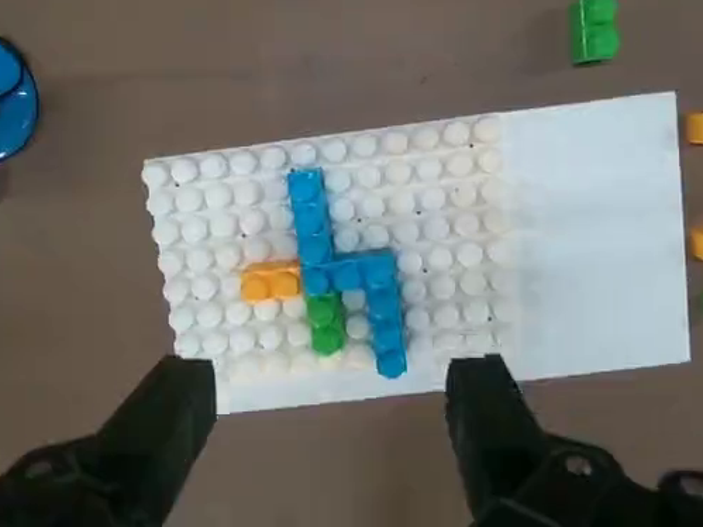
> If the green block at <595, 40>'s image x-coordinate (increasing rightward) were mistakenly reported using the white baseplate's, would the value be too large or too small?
Too small
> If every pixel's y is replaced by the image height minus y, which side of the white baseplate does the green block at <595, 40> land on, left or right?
Right
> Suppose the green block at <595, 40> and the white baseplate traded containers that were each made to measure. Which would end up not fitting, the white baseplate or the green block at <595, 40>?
The white baseplate
